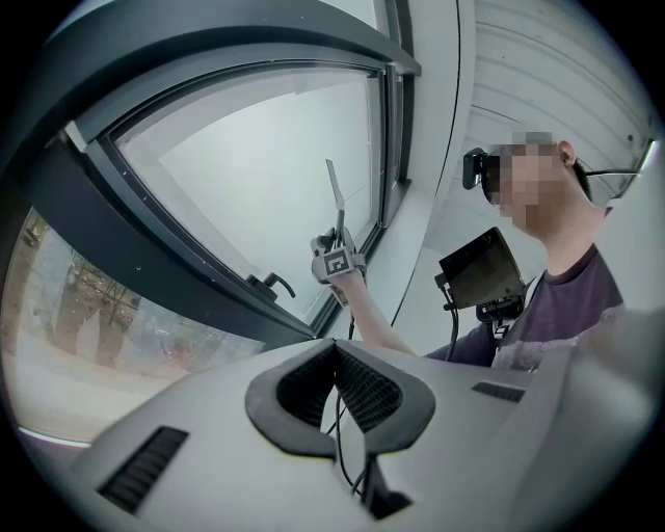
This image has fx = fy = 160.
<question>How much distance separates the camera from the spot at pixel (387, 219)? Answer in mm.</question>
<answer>It's 912 millimeters away.</answer>
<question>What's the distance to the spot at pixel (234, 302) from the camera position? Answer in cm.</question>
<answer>Looks like 26.5 centimeters.</answer>
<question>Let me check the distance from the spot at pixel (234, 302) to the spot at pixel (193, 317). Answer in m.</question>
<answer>Best guess: 0.078 meters.</answer>
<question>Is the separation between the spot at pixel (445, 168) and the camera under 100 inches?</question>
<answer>yes</answer>
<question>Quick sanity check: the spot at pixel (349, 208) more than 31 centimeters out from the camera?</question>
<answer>yes</answer>
